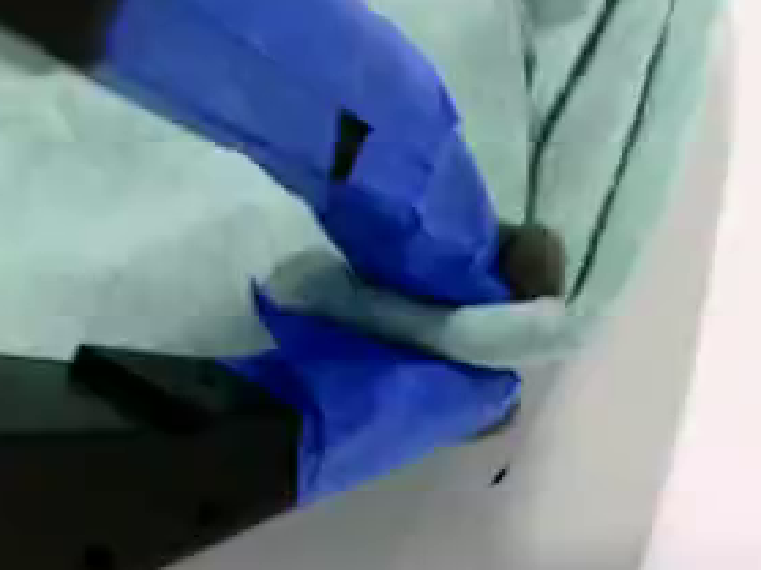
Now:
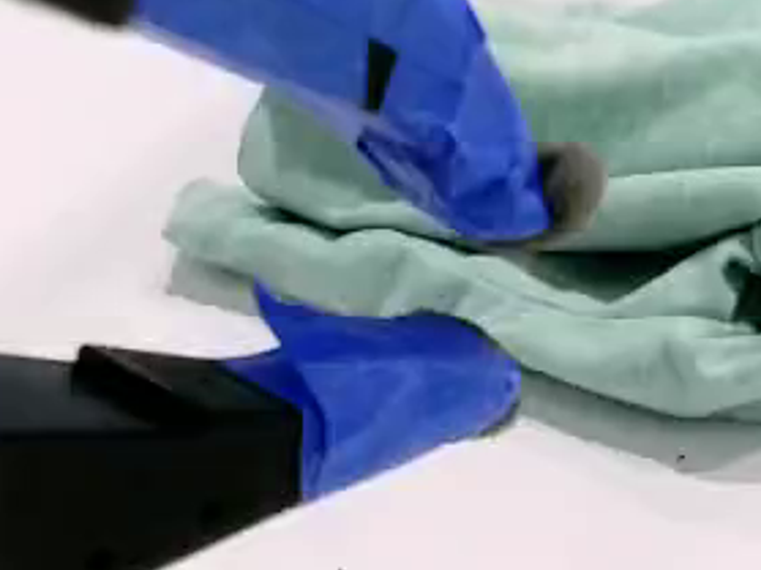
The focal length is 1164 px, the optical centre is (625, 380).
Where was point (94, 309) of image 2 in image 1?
out of view
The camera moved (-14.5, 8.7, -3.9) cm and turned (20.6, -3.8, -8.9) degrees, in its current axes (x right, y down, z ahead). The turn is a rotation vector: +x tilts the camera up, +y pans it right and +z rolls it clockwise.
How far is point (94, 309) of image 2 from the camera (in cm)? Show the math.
Match in image 1: out of view, so can't triangulate
Estimated depth ≈ 23.7 cm
